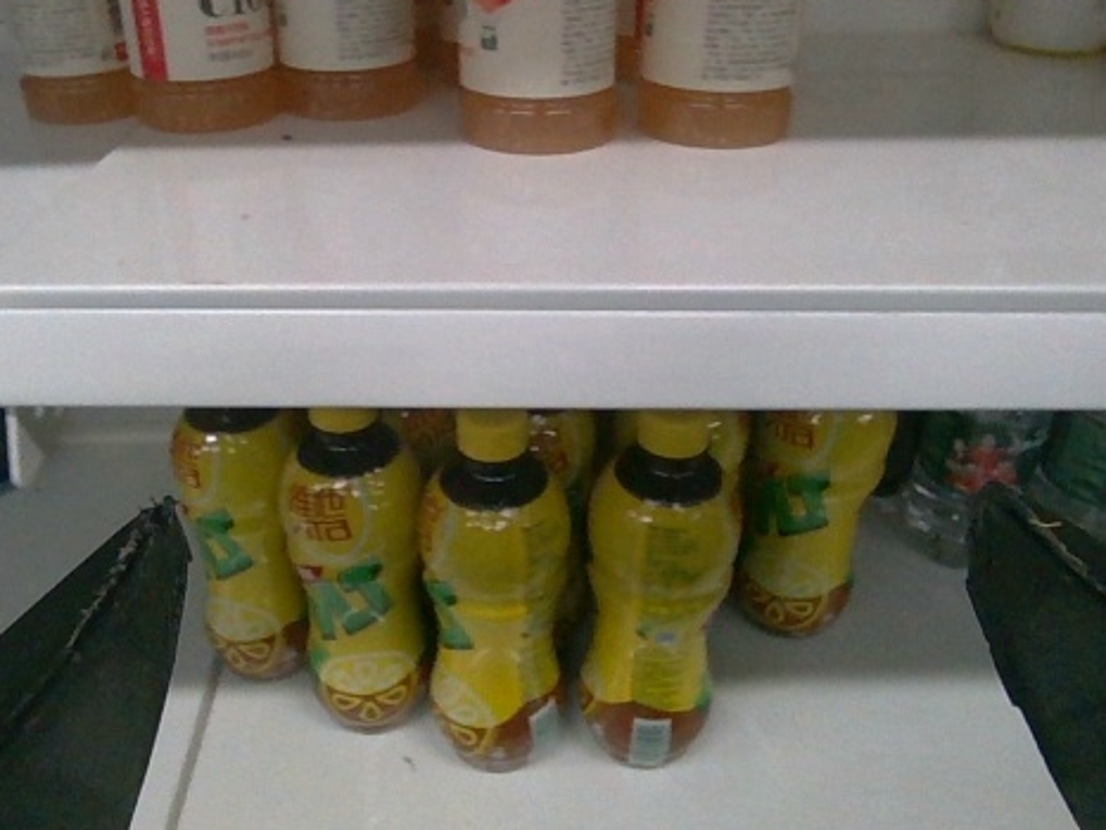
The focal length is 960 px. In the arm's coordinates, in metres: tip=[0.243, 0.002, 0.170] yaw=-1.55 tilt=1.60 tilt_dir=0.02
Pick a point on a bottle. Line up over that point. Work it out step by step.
Bottle: pixel (492, 508)
Where the gripper would land: below the image
Offset right in the image ≈ -0.005 m
Offset up in the image ≈ 0.235 m
Image right, in the arm's axes = (cos(yaw), sin(yaw)) = (cos(-1.55), sin(-1.55)) = (0.021, -1.000)
Image up, in the arm's axes = (-sin(yaw), cos(yaw)) = (1.000, 0.021)
Move = offset right × image right + offset up × image up = -0.005 × (0.021, -1.000) + 0.235 × (1.000, 0.021) = (0.235, 0.010) m
Goal = tip + move = (0.243, 0.002) + (0.235, 0.010) = (0.478, 0.012) m
Distance to move = √(0.235² + 0.010²) = 0.235 m
Lined up to begin with (within 0.02 m)? 0.235 ≥ 0.02, so no
